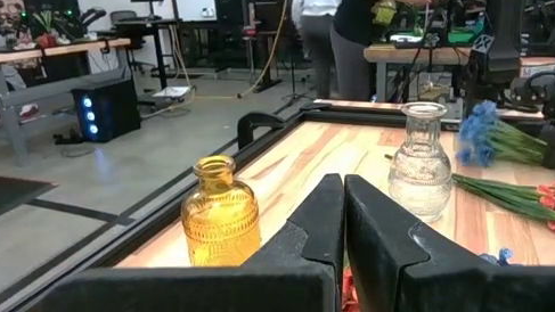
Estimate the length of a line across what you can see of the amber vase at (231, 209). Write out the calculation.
Physical span ≈ 6.2 cm
Endpoints: (182, 213), (258, 207)
Span in the image = sqrt((258 - 182)^2 + (213 - 207)^2) = 76 px
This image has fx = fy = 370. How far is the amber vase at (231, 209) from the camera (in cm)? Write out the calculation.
Depth = focal length * physical span / span in the image = 370 * 6.2 / 76 = 30.2 cm
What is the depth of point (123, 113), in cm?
335.3
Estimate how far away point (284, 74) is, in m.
5.197
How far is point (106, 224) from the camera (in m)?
1.977
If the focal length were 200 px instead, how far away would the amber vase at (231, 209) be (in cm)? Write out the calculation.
Depth = focal length * physical span / span in the image = 200 * 6.2 / 76 = 16.3 cm
